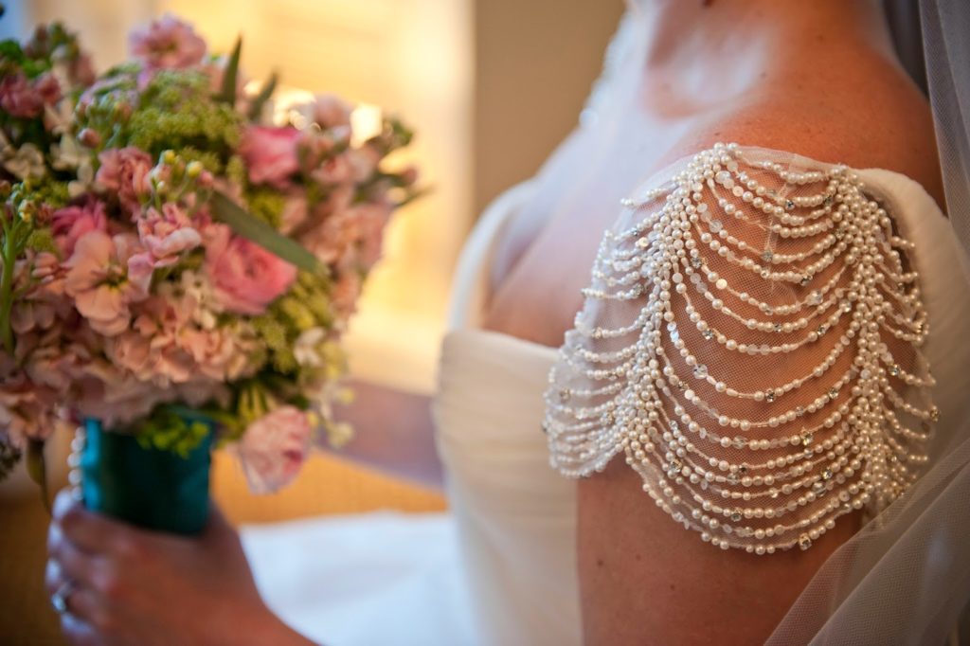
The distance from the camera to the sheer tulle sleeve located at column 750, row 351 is 58.6 cm.
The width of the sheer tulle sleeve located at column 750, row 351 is 17.0 cm.
